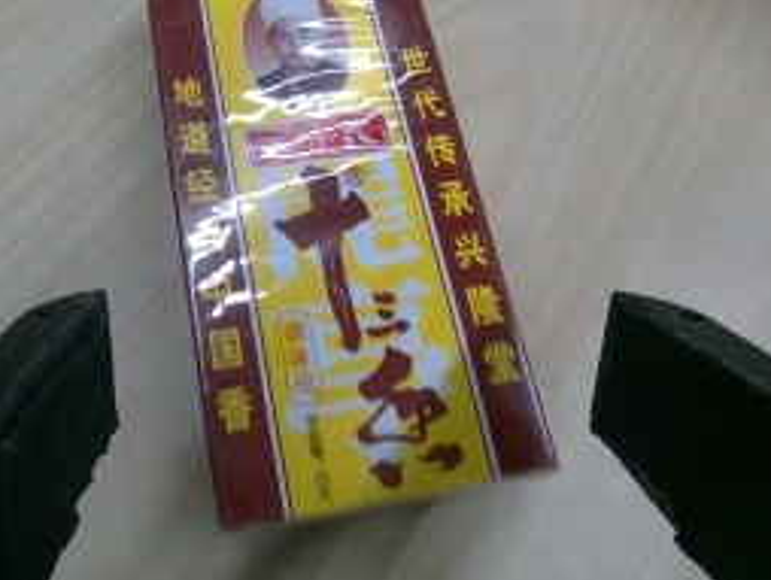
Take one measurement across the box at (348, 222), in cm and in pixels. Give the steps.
Real size ≈ 5.7 cm
Edge pixels: (184, 248), (478, 202)
Apparent size = sqrt((478 - 184)^2 + (248 - 202)^2) = 298 px
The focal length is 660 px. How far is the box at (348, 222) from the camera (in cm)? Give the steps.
Depth = focal length * real size / apparent size = 660 * 5.7 / 298 = 12.6 cm
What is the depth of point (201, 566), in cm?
12.8
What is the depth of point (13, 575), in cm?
6.7
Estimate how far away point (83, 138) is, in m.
0.157
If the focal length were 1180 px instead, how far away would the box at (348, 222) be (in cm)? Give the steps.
Depth = focal length * real size / apparent size = 1180 * 5.7 / 298 = 22.6 cm
